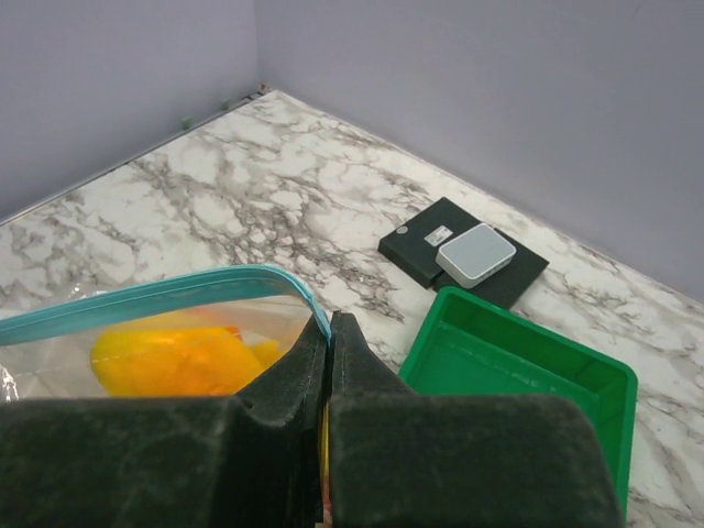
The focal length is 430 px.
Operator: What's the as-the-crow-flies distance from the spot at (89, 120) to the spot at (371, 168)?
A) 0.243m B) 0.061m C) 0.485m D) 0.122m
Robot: C) 0.485m
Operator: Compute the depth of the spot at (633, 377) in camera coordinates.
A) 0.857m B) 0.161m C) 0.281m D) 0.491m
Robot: D) 0.491m
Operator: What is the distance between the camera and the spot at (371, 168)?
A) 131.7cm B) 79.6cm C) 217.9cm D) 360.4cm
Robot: B) 79.6cm
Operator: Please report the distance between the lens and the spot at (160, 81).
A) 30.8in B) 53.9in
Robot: A) 30.8in
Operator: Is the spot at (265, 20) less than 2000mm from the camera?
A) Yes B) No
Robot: A) Yes
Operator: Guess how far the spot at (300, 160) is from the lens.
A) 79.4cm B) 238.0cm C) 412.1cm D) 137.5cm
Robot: A) 79.4cm
